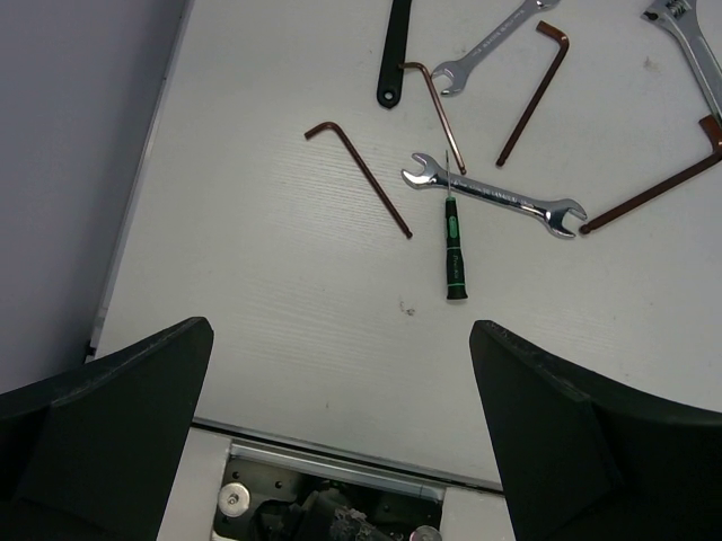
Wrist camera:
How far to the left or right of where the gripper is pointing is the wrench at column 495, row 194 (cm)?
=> Right 13.9cm.
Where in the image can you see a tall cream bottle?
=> This photo doesn't show any tall cream bottle.
